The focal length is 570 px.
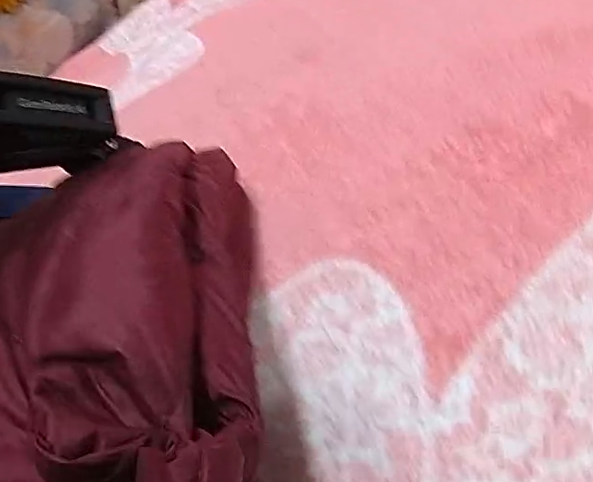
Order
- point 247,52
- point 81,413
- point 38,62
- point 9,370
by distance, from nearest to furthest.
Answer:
point 81,413 → point 9,370 → point 247,52 → point 38,62

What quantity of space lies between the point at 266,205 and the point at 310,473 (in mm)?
137

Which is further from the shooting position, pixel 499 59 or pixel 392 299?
pixel 499 59

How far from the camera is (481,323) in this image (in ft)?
0.554

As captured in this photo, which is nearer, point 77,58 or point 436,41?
point 436,41

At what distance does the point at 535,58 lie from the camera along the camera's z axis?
0.842 feet

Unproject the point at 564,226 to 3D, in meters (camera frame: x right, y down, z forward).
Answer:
(0.092, -0.009, 0.180)

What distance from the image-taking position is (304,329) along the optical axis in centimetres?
20.0

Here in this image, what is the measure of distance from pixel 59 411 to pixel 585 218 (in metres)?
0.173

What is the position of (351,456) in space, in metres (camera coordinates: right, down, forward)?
(0.017, 0.062, 0.157)

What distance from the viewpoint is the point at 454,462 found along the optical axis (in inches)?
5.55

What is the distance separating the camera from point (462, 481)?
0.136 meters

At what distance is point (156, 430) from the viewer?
11.6 centimetres

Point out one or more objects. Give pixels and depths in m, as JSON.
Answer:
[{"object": "maroon jacket", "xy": [95, 331], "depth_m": 0.132}]

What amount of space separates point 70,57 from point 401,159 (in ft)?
1.948

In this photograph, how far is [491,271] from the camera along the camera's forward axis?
0.180 m

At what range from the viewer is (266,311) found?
21.5 centimetres

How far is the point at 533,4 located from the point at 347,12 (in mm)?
144
